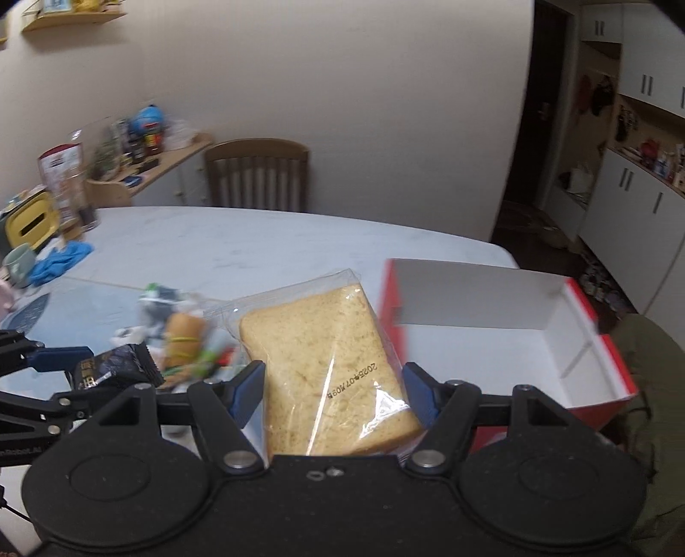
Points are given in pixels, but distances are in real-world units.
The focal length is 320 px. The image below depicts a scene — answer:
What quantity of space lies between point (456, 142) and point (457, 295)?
0.985 metres

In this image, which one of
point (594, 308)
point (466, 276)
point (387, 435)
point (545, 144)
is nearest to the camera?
point (387, 435)

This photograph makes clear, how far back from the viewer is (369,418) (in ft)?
0.403

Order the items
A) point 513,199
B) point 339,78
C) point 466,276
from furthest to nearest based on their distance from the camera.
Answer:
point 513,199, point 339,78, point 466,276

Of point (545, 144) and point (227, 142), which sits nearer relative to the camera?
point (227, 142)

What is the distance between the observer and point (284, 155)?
1.135 metres

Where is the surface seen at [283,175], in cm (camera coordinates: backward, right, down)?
(-122.6, -21.7, -47.9)

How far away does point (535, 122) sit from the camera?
2.175 m

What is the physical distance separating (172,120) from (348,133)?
75.0cm

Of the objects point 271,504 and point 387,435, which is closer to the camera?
point 271,504

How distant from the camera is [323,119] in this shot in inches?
43.83

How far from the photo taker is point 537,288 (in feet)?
1.259

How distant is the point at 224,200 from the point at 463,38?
1.194 m

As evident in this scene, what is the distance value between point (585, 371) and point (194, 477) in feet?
1.432

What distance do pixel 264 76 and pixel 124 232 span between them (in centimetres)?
82.4

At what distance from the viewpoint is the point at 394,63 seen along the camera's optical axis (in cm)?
94.0

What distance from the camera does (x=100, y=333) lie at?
39.0cm

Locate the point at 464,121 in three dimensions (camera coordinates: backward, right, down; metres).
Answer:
(-1.048, 0.501, -0.673)

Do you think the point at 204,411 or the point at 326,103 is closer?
the point at 204,411

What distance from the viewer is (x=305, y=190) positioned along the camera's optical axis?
47.53 inches

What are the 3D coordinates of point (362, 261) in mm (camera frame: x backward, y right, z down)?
(-553, 45, -56)

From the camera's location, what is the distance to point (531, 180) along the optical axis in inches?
99.79

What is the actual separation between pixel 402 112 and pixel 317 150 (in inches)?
14.63
